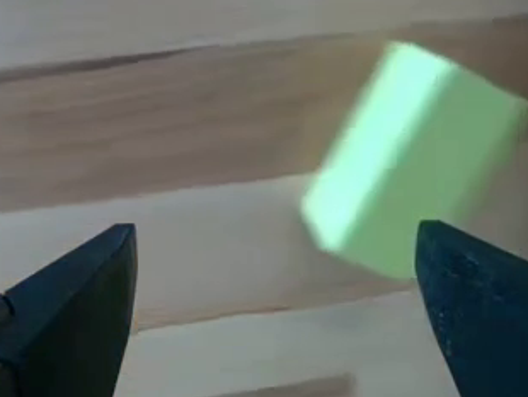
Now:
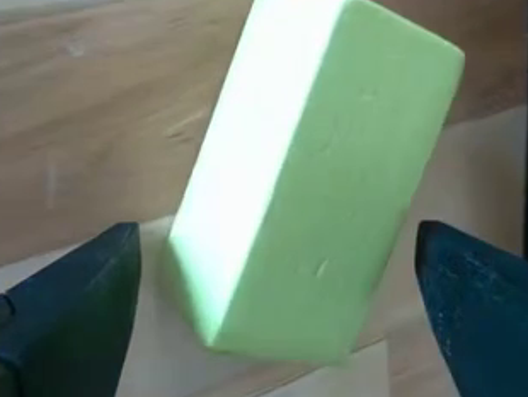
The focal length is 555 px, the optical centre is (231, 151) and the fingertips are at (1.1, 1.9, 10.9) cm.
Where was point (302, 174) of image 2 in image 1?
[397, 173]
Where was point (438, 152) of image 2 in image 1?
[521, 158]
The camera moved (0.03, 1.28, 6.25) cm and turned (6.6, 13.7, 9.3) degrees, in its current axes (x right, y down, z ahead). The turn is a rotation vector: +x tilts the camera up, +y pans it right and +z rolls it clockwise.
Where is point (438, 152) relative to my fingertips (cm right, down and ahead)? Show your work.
In image 1: (521, 158)
Lens distortion: small
With the camera's turn undone = (521, 158) rotated by (-6.6, -13.7, -9.3) degrees = (372, 186)
Parallax in x = 372 − 438 = -66 px
Pixels from centre = 372 − 231 = 141 px
Depth = (focal length × move right − pixels from centre × move ahead) / parallax = (555 × 0.03 − 141 × 6.25) / (-66) = (16.65 − 881.25) / (-66) = -864.6 / (-66) = 13.1 cm
Right of the camera = (x − centre x) × depth / focal length = (438 − 231) × 13.1 / 555 = 4.9 cm
Down from the camera = (y − centre y) × depth / focal length = (152 − 151) × 13.1 / 555 = 0.0 cm
Offset = (right, down, depth) − fingertips = (4.9, 0.0, 13.1) − (1.1, 1.9, 10.9) = (3.8, -1.9, 2.2) cm
Between the fingers? no
